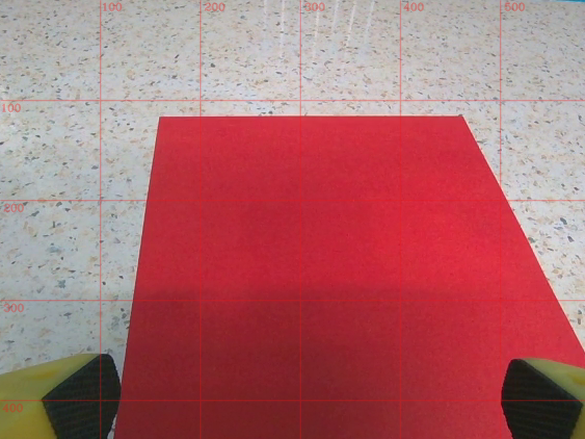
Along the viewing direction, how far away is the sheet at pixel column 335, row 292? 17.8 cm.
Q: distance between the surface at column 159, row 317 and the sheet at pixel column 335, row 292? 7.5 cm.
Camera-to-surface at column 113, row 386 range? 9.2 cm.
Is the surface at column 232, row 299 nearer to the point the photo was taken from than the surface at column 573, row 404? No.
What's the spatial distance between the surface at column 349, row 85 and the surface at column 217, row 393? 20.9 cm.
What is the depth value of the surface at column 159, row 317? 16.7 cm.
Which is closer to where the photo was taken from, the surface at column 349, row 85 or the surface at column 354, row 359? The surface at column 354, row 359.
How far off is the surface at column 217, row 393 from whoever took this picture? 15.0 cm.
